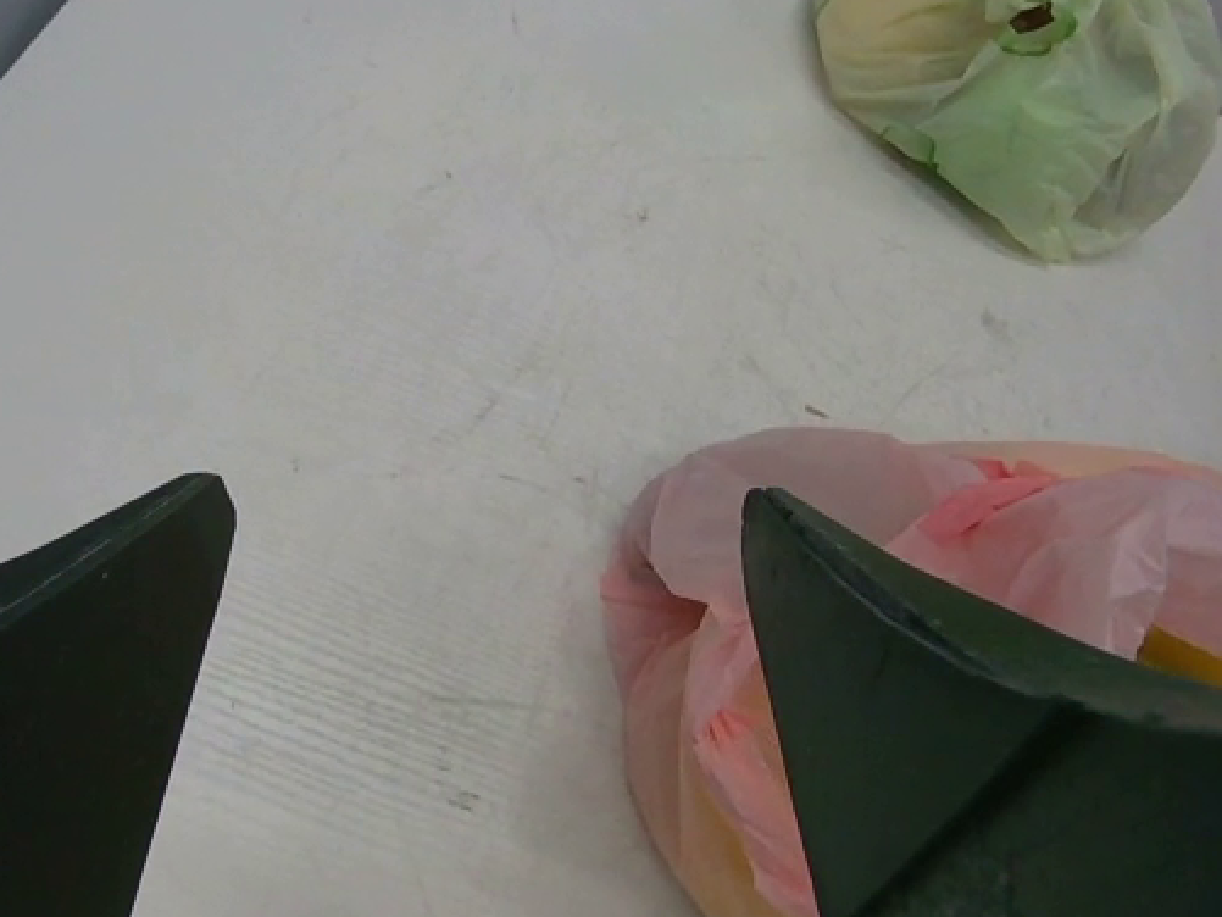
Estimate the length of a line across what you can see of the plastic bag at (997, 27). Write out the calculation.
Physical size ≈ 20.0 cm
Opposite edges: (818, 26), (1215, 29)
Apparent size = √((1215 − 818)² + (29 − 26)²) = 397 px
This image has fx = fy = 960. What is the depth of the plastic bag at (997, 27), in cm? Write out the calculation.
Depth = focal length × physical size ÷ apparent size = 960 × 20.0 ÷ 397 = 48.4 cm
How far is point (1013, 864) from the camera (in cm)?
6.8
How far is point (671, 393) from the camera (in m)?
0.420
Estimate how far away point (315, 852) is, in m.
0.307
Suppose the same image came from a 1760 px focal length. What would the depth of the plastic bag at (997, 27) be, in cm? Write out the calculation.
Depth = focal length × physical size ÷ apparent size = 1760 × 20.0 ÷ 397 = 88.7 cm
